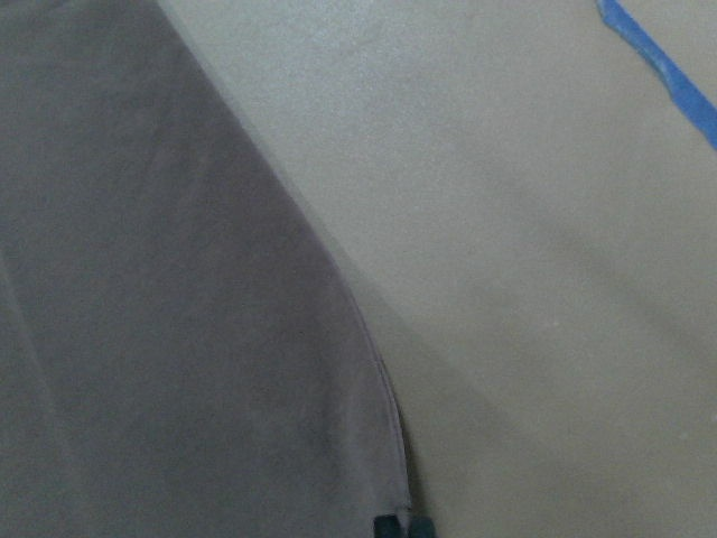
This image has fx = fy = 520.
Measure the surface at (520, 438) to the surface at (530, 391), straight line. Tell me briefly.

1.6 cm or so.

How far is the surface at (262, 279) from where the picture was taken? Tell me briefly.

Roughly 20.7 cm from the viewpoint.

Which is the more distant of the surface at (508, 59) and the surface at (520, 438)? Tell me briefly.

Looks like the surface at (508, 59).

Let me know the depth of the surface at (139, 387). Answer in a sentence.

I'd say 20.8 cm.

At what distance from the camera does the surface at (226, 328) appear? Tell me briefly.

About 20.6 cm.

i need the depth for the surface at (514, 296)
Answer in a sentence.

It's roughly 18.9 cm from the lens.

